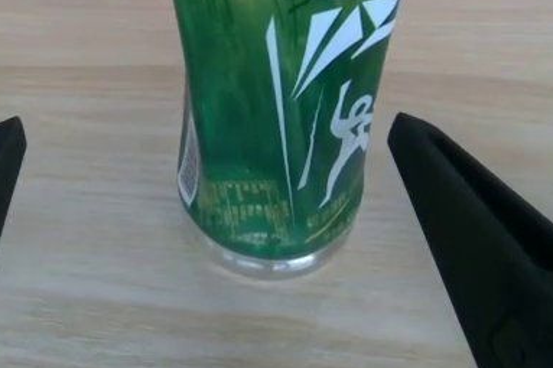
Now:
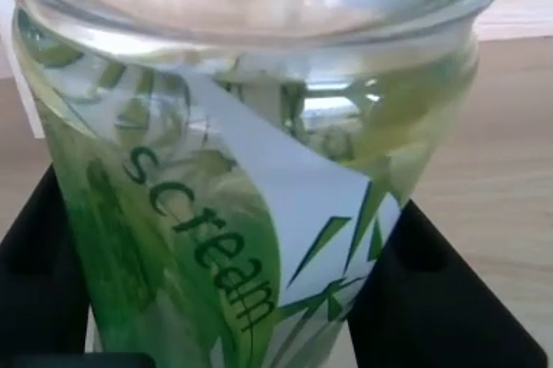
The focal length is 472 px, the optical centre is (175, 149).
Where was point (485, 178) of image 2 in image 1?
[550, 21]
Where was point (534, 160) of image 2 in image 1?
out of view
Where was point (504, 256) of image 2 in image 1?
out of view
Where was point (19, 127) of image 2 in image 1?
out of view
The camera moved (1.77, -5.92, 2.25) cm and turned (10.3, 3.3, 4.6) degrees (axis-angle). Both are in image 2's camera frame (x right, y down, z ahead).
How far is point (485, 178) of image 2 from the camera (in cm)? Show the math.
In image 1: (550, 21)
Lens distortion: too large to triangulate
Depth ≈ 27.9 cm
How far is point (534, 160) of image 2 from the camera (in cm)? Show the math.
In image 1: out of view, so can't triangulate
Depth ≈ 28.5 cm
